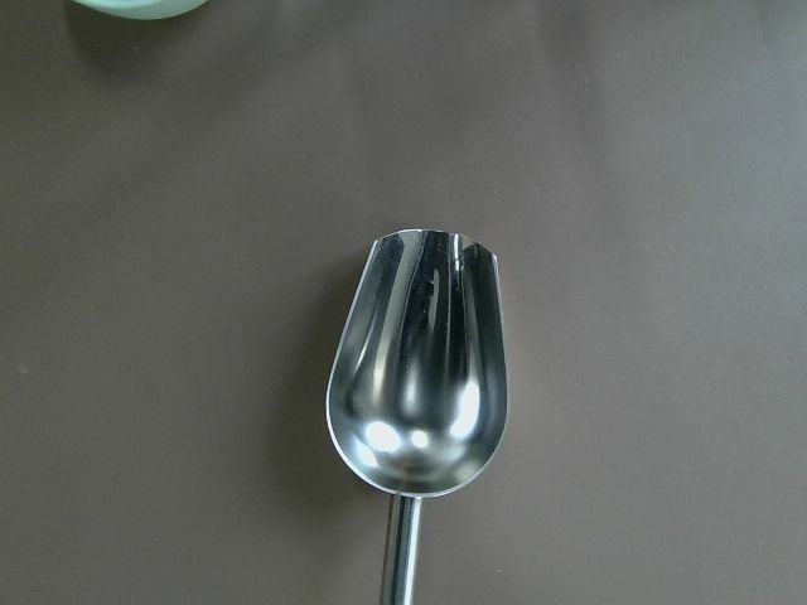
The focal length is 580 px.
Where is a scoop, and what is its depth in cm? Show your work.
Pixel: (416, 409)
Edge pixels: (327, 417), (506, 417)
Apparent span = 506 - 327 = 179 px
Actual span: about 9.8 cm
Distance from the camera = focal length * actual span / apparent span = 580 * 9.8 / 179 = 31.8 cm
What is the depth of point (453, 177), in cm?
34.5
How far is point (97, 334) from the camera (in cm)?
36.2
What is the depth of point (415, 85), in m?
0.345
